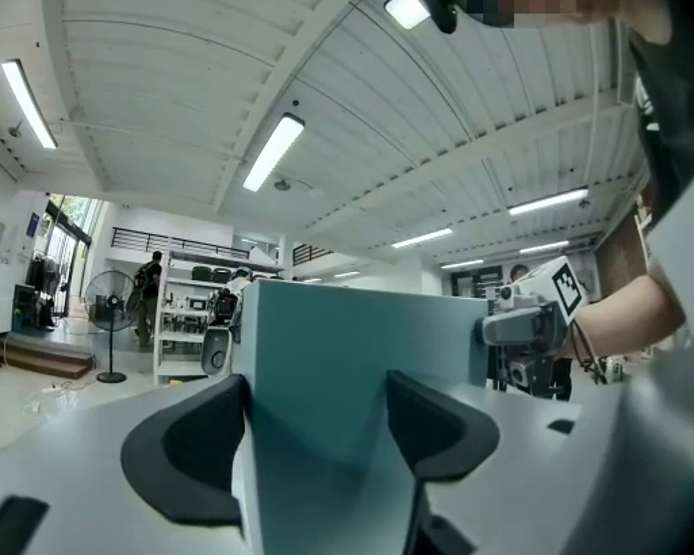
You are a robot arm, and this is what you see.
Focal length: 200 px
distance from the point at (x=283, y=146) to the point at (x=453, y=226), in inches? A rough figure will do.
Roughly 144 inches in a straight line.
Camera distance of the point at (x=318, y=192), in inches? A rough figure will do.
Its depth is about 97 inches.
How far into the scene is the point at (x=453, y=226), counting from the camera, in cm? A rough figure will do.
Approximately 398 centimeters.
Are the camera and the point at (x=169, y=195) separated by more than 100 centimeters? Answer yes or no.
yes
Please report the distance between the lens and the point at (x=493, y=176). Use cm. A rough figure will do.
About 241 centimeters.
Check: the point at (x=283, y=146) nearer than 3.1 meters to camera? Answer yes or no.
yes
